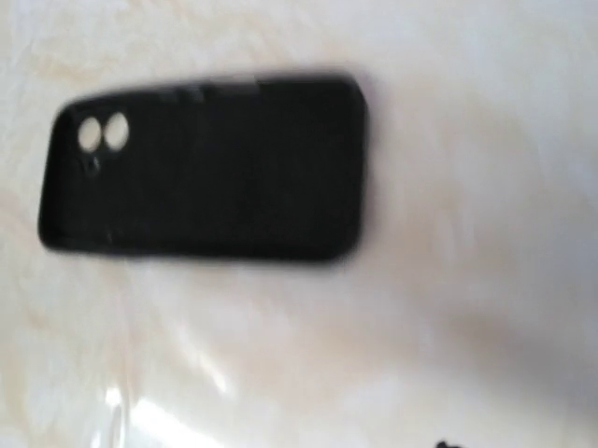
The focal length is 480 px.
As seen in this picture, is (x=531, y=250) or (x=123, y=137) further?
(x=123, y=137)

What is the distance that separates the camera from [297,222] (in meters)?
0.174

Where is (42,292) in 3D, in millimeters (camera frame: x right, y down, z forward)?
(-124, 34, 217)

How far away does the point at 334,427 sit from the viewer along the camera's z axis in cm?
16.2

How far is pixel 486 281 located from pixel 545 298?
0.067ft

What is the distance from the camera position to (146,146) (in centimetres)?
20.4

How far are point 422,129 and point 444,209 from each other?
3.1 centimetres

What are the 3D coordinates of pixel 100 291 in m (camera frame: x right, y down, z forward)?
(-0.087, 0.030, 0.204)

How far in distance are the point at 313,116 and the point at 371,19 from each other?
0.156 feet

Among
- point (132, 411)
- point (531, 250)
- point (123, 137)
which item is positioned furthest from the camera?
point (123, 137)

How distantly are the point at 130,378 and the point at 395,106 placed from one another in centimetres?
15.5

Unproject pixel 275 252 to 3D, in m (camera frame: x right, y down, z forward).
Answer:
(-0.007, 0.010, 0.176)

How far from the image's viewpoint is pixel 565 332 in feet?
0.466

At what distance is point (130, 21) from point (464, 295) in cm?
20.1

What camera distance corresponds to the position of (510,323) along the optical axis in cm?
14.8

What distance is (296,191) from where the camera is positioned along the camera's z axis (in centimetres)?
17.6

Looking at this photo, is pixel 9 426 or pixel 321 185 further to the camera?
pixel 9 426

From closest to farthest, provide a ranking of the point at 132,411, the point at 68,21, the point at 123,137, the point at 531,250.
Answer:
the point at 531,250 < the point at 132,411 < the point at 123,137 < the point at 68,21

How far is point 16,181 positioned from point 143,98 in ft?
0.297

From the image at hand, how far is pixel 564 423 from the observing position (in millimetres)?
137

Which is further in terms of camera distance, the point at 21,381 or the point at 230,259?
the point at 21,381

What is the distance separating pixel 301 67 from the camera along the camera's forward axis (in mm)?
187

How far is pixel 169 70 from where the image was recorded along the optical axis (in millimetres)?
209
